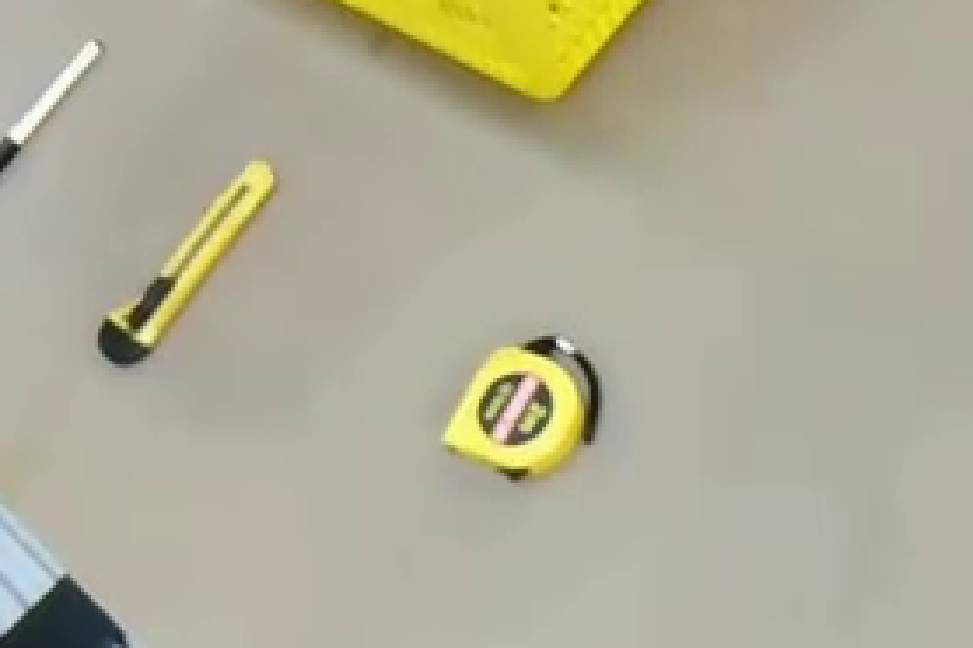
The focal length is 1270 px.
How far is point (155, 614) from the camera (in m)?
0.626
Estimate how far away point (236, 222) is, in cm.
70.8
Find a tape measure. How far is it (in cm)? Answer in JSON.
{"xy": [523, 415], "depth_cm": 61.7}
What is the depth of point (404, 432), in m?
0.647
